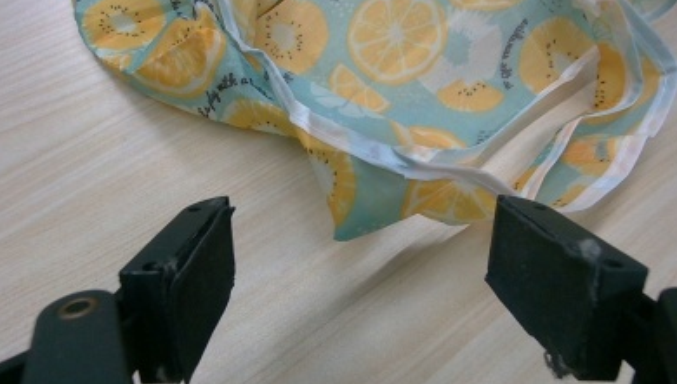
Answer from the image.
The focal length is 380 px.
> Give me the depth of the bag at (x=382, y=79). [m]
0.191 m
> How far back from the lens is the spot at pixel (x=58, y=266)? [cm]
15.6 cm
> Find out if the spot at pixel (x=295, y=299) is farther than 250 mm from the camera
No
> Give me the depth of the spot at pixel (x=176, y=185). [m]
0.174 m
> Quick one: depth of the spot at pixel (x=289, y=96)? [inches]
5.6 in
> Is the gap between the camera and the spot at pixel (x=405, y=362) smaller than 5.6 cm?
No
